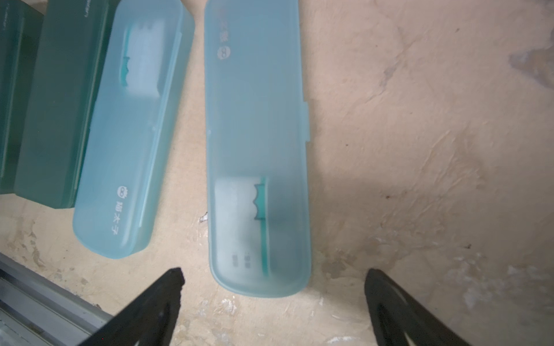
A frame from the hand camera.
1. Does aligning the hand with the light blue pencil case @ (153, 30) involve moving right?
No
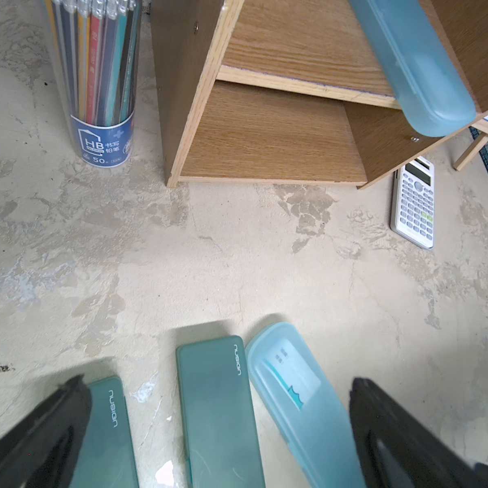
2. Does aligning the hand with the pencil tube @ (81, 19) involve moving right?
No
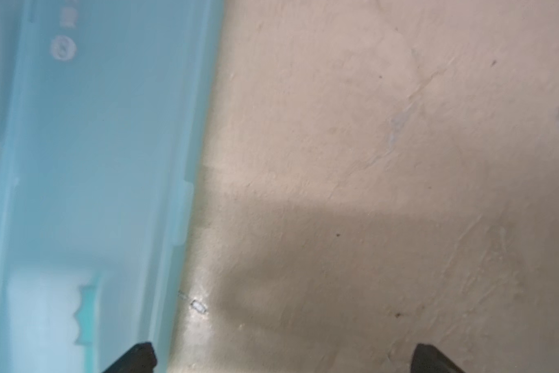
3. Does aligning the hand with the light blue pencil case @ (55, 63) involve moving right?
No
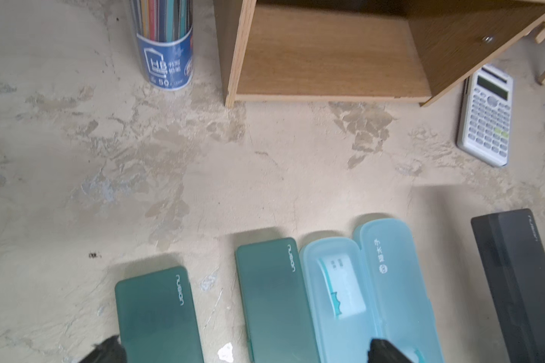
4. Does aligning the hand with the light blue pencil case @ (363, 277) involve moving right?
Yes
